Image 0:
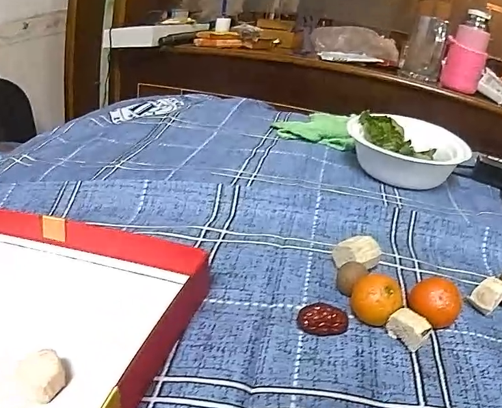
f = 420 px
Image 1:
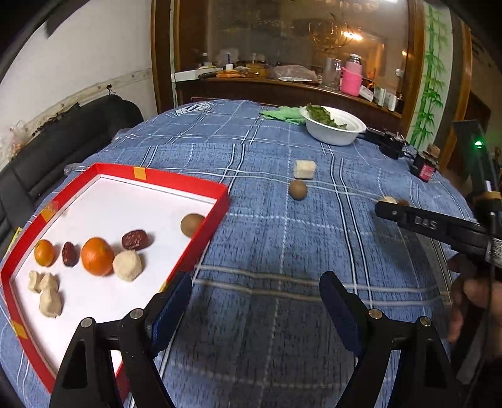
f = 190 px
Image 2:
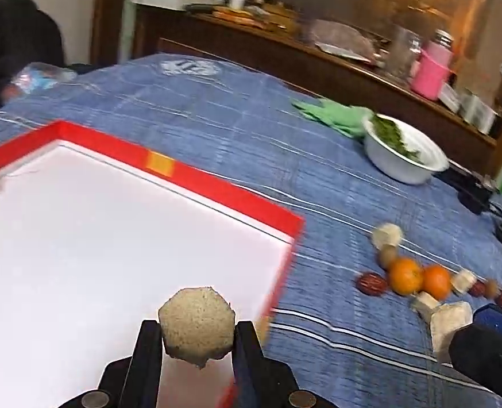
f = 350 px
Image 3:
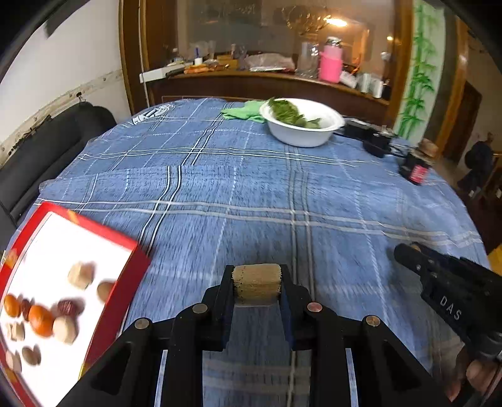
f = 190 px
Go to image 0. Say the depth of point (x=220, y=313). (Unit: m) 0.254m.
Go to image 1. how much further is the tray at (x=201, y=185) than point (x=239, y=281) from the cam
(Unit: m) 0.053m.
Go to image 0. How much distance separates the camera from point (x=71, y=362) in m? 0.206m.
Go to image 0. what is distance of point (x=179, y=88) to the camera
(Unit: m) 1.101m.
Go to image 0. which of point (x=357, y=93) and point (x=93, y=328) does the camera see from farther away Point (x=357, y=93).
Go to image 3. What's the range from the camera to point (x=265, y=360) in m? 0.112m.
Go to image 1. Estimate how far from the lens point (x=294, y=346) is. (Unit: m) 0.115m.
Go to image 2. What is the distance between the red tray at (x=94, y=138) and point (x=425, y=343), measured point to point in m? 0.355m.
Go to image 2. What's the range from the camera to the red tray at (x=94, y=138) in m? 0.319m.
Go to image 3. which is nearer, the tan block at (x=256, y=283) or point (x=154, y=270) The tan block at (x=256, y=283).
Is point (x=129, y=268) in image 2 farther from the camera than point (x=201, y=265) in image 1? Yes.
